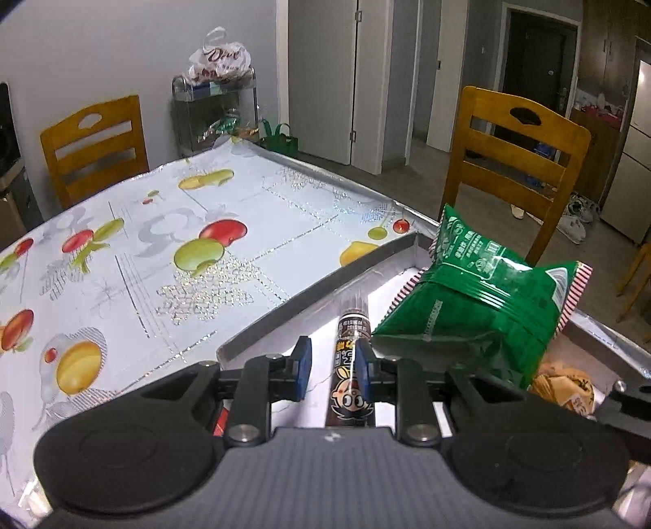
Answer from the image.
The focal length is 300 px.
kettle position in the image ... kettle not visible
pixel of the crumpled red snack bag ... not in frame
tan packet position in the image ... (x=565, y=386)
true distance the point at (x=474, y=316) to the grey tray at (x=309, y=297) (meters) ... 0.107
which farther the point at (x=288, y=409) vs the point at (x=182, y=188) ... point at (x=182, y=188)
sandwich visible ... no
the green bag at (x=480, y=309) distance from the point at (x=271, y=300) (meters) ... 0.160
